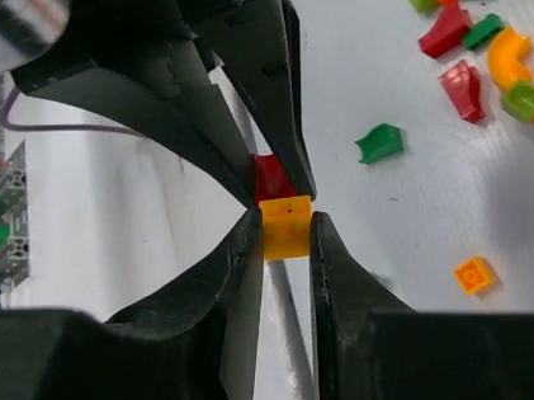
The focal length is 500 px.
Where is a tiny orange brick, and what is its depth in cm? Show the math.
Location: (475, 276)
Opposite edges: (461, 284), (490, 267)
Size in the image = √((490 − 461)² + (284 − 267)²) = 34 px
Real size ≈ 1.9 cm
Distance = focal length × real size ÷ size in the image = 500 × 1.9 ÷ 34 = 27.9 cm
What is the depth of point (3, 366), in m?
0.03
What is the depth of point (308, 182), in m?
0.20
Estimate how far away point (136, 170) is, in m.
0.59
